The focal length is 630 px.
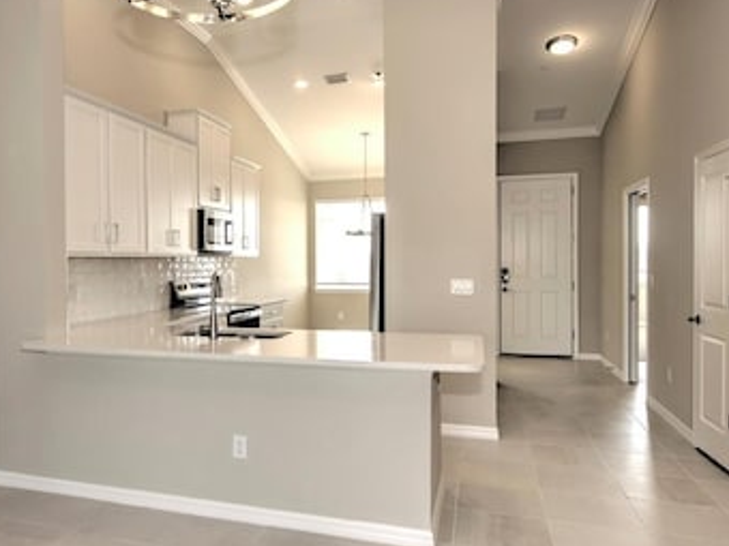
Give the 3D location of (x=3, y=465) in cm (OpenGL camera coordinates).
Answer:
(-203, -108, -335)

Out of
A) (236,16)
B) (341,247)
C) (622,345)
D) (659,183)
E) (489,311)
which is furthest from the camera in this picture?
(341,247)

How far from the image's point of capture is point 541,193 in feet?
26.6

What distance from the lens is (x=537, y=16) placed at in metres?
5.63

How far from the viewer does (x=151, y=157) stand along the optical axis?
439 cm

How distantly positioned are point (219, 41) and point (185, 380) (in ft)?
13.4

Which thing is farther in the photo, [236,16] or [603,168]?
[603,168]

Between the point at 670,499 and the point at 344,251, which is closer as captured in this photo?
the point at 670,499

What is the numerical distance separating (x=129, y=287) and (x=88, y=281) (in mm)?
495

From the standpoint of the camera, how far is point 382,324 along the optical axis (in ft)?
16.2

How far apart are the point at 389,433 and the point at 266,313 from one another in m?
3.95

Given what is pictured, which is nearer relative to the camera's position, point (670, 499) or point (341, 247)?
point (670, 499)

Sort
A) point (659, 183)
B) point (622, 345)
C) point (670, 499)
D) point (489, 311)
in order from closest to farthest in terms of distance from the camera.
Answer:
point (670, 499)
point (489, 311)
point (659, 183)
point (622, 345)

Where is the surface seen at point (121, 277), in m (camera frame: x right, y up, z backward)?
(-1.83, -0.03, -4.51)

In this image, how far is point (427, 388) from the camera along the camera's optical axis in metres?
2.82

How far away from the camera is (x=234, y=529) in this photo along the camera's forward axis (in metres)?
2.97

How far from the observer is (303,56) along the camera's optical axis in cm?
620

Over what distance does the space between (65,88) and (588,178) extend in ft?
20.8

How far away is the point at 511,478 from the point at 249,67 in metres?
4.75

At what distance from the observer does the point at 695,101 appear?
4422 mm

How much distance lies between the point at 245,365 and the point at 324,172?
6.57 meters

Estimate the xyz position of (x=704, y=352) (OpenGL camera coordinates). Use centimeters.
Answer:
(214, -49, -441)

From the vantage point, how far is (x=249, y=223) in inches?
265
